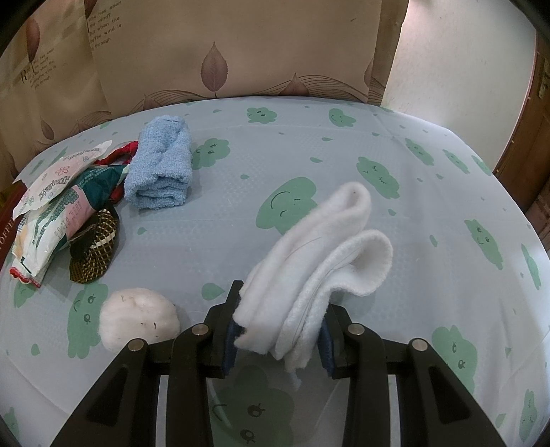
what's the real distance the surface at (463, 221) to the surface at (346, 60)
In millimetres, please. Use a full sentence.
The surface at (463, 221) and the surface at (346, 60) sit about 310 mm from each other.
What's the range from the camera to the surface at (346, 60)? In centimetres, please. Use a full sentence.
Looking through the camera, the surface at (346, 60) is about 28.5 cm away.
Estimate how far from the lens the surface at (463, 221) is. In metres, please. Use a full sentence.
From the lens, the surface at (463, 221) is about 0.167 m away.
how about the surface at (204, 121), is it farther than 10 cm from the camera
yes
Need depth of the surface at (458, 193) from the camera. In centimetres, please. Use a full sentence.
In this image, the depth of the surface at (458, 193) is roughly 20.0 cm.
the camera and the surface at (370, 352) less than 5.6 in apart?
yes
